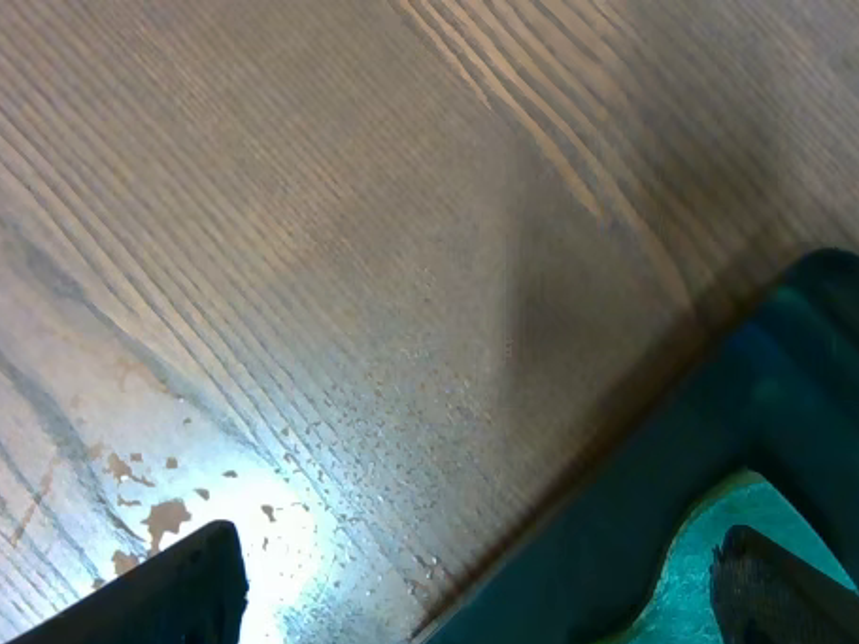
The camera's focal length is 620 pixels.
A person stands in front of the camera, facing it. Which of their hands, left or right, is farther from the rectangular black tray near (854, 378)? Answer in JSON.
=> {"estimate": "right"}
Measured horizontally, which side edge of the photo is a shorter distance from the green sponge near (678, 601): right or left? Answer in JSON.
=> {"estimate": "right"}
